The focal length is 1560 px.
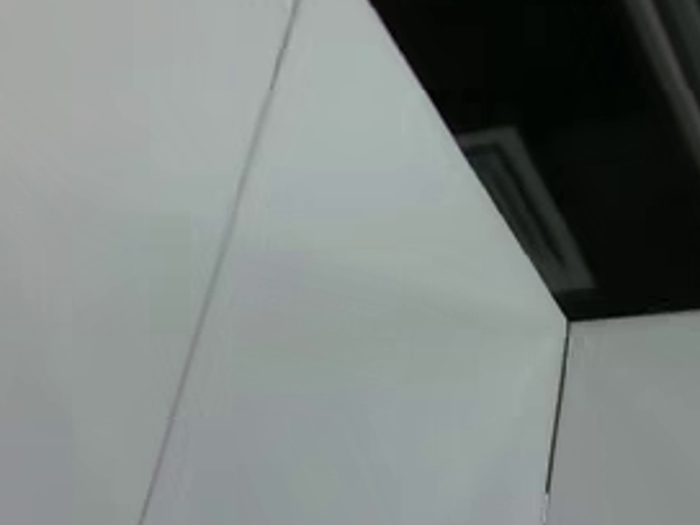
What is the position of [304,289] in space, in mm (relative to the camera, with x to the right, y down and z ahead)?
(-24, 14, 818)

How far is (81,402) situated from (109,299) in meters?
0.051

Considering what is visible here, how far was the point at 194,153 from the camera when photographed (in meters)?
0.744

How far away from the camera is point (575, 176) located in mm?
3056

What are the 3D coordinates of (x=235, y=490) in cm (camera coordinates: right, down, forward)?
(-5.3, 10.6, 72.3)

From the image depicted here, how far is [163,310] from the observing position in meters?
0.697

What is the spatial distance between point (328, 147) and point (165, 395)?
0.233 meters

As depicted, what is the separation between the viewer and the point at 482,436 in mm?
994

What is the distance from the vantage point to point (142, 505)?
656mm

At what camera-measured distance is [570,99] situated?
290.6cm

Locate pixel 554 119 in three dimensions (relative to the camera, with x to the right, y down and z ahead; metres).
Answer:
(0.384, -0.267, 2.962)

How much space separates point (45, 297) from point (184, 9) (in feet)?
0.644

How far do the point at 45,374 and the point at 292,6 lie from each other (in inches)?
12.64

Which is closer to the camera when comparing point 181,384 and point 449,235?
point 181,384

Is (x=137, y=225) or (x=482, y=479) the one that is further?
(x=482, y=479)

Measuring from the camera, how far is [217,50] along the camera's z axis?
782mm

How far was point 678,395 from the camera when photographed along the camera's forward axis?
3.600ft

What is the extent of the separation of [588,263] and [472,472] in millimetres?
2297

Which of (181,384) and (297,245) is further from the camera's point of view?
(297,245)

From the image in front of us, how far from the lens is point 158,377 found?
0.684 metres

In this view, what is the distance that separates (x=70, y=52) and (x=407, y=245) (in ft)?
1.060

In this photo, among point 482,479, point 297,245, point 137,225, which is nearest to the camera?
point 137,225

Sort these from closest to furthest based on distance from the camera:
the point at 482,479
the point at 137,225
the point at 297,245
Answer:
the point at 137,225, the point at 297,245, the point at 482,479
